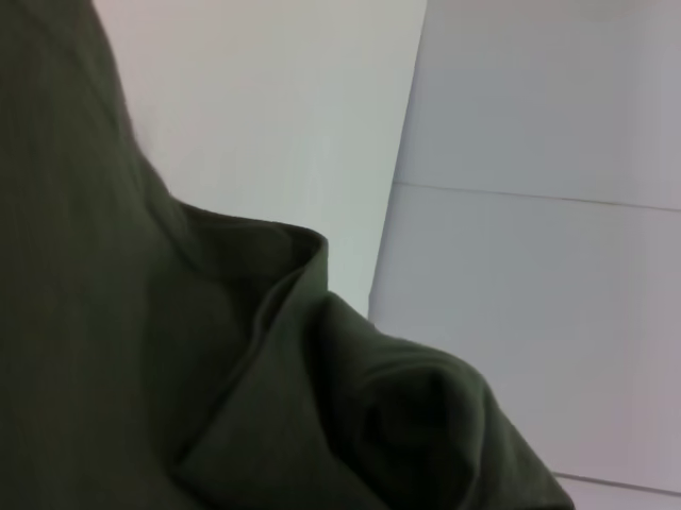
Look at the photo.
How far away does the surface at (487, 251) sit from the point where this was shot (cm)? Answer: around 87.1 cm
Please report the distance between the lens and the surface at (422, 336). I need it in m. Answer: around 0.834 m
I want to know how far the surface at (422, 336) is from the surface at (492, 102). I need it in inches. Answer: around 15.0 in
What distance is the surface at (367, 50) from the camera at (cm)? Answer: around 61.7 cm
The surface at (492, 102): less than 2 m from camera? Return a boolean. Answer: true
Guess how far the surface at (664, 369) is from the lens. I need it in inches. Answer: around 30.5 in
